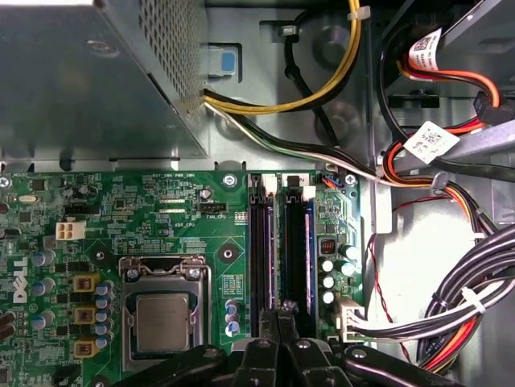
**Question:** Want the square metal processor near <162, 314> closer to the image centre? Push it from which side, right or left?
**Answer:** Left

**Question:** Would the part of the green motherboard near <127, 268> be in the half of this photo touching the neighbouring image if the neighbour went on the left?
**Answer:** Yes

